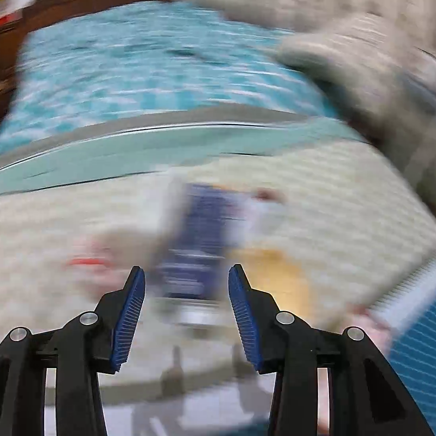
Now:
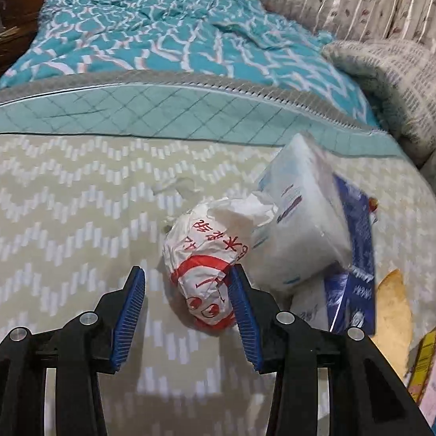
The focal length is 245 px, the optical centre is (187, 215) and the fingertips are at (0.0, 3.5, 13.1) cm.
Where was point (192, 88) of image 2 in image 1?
[140, 132]
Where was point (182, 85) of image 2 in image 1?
[132, 131]
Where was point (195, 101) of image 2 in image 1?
[145, 141]
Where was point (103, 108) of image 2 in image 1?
[71, 162]
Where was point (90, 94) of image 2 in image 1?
[58, 154]
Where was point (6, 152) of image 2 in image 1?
[7, 207]
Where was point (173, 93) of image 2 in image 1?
[126, 139]
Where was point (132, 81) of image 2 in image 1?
[91, 136]
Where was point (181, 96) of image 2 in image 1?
[133, 140]
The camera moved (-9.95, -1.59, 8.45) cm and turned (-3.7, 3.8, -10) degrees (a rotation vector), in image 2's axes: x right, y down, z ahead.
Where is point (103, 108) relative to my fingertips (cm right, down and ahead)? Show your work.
In image 1: (71, 162)
Lens distortion: too large to triangulate
Depth ≈ 24.5 cm
Right of the camera ≈ -9.5 cm
Down from the camera ≈ -12.1 cm
From the fingertips = (right, down, depth) − fingertips = (-9.5, -12.1, 24.5) − (0.0, 3.5, 13.1) = (-9.5, -15.6, 11.4) cm
Between the fingers? no
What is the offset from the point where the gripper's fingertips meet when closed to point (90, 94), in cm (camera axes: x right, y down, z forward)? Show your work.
In image 1: (58, 154)
Lens distortion: too large to triangulate
Depth ≈ 25.1 cm
Right of the camera ≈ -11.7 cm
Down from the camera ≈ -14.6 cm
From the fingertips = (right, down, depth) − fingertips = (-11.7, -14.6, 25.1) − (0.0, 3.5, 13.1) = (-11.7, -18.1, 12.0) cm
Between the fingers? no
